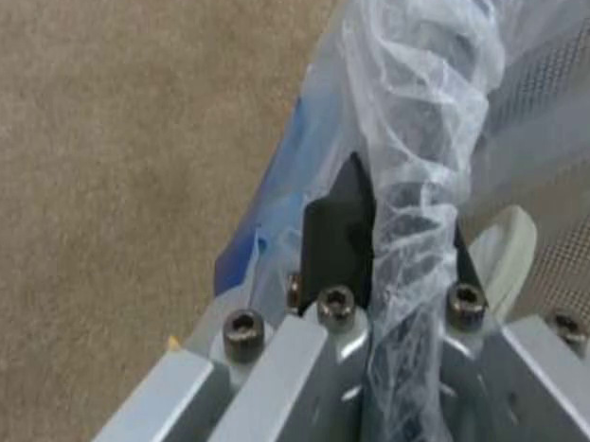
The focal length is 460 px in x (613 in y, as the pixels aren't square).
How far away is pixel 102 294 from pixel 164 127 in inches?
5.13

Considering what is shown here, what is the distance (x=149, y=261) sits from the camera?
1.352ft

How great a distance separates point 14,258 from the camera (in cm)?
39.9

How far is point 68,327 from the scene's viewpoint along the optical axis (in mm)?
387

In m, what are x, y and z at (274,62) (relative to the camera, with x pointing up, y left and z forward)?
(0.127, 0.021, 0.492)

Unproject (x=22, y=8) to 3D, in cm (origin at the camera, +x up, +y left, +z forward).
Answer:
(16.2, 27.5, 47.8)

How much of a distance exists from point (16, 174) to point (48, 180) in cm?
2.7

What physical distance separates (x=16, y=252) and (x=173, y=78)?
0.182 meters

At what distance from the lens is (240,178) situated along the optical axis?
446mm

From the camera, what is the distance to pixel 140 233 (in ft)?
1.373

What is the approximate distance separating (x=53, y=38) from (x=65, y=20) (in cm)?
2.0

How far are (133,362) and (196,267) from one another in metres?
0.077

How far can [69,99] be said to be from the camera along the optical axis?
45.0 cm

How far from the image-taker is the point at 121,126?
1.469ft

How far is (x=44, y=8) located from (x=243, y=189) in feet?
0.830

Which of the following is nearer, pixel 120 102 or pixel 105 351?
pixel 105 351

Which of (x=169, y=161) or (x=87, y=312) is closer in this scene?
(x=87, y=312)

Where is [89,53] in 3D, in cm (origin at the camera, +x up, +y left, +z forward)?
(12.5, 20.3, 46.8)

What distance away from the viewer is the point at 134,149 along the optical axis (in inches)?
17.39

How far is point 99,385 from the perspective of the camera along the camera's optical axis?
37.8 centimetres
